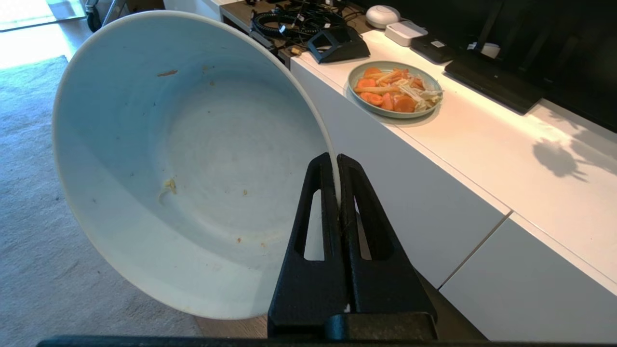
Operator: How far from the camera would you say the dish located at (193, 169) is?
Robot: 179 millimetres
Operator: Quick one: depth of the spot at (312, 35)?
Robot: 808 millimetres
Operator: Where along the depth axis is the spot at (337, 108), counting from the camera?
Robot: 700 millimetres
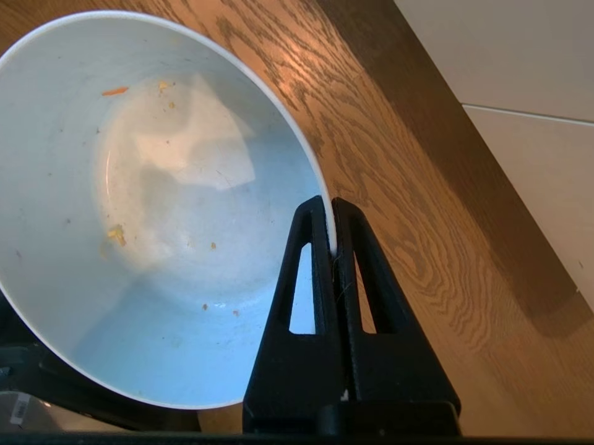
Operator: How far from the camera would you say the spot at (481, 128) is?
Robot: 539 millimetres
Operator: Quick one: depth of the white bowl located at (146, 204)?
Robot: 180 millimetres
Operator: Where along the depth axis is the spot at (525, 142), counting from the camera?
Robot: 466 millimetres
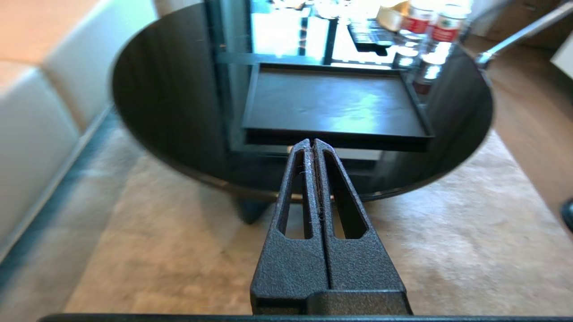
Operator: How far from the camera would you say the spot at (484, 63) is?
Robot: 1611 millimetres
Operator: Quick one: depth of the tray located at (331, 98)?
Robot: 633 millimetres
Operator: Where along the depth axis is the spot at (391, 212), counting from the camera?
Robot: 975 millimetres
